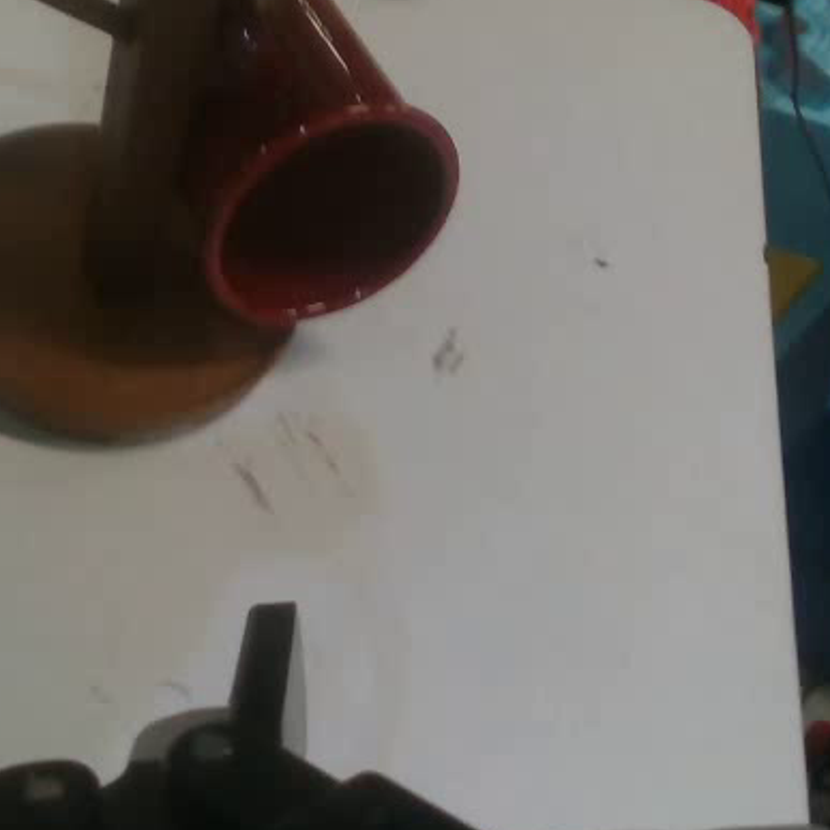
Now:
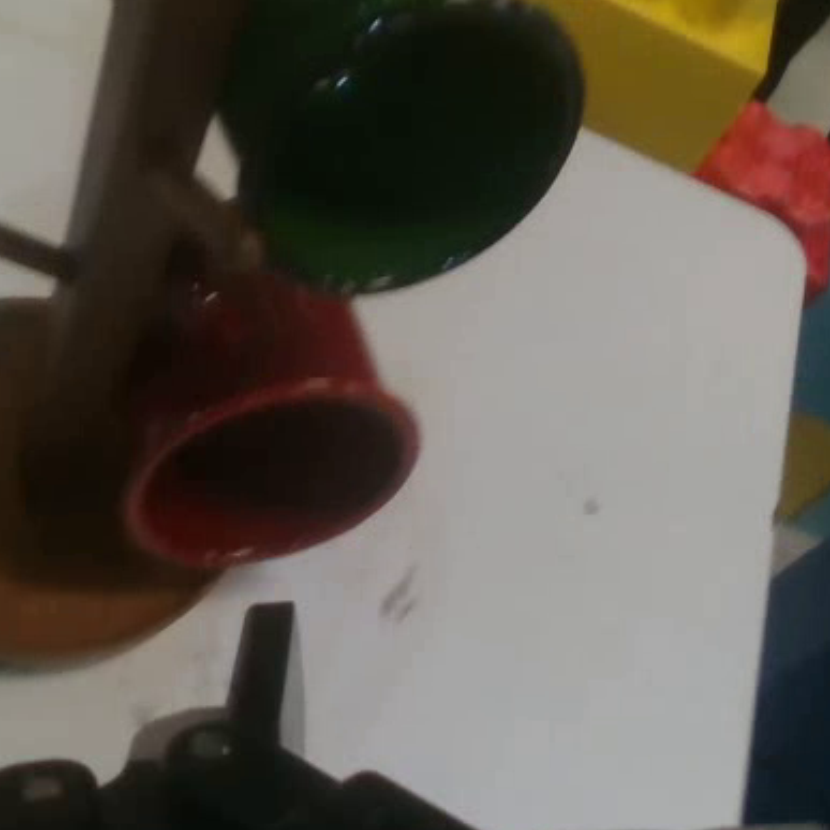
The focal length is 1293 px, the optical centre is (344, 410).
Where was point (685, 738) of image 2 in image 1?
[721, 443]
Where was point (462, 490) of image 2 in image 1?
[483, 259]
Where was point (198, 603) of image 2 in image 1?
[268, 375]
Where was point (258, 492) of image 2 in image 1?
[311, 257]
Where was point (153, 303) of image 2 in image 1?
[210, 51]
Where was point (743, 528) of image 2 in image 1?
[739, 266]
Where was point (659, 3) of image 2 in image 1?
out of view
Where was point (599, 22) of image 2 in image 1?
out of view
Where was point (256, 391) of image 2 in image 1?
[317, 117]
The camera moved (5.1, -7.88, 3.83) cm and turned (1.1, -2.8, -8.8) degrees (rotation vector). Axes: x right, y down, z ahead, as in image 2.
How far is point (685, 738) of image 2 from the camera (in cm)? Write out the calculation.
Match in image 1: (721, 443)
Lens distortion: small
Corrected for the turn = (721, 443) rotated by (-1.1, 2.8, 8.8) degrees = (779, 532)
Parallax in y = 532 - 738 = -206 px
Pixels from centre = 532 - 410 = 122 px
Depth = (focal length * move down - pixels from centre * move ahead) / parallax = (1293 * (-7.88) - 122 * 3.83) / (-206) = (-10188.84 - 467.26) / (-206) = -10656.1 / (-206) = 51.7 cm
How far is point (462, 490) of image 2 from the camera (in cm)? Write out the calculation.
Match in image 1: (483, 259)
Lens distortion: small
Corrected for the turn = (483, 259) rotated by (-1.1, 2.8, 8.8) degrees = (566, 311)
Parallax in y = 311 - 490 = -179 px
Pixels from centre = 311 - 410 = -99 px
Depth = (focal length * move down - pixels from centre * move ahead) / parallax = (1293 * (-7.88) - (-99) * 3.83) / (-179) = (-10188.84 - (-379.17)) / (-179) = -9809.67 / (-179) = 54.8 cm
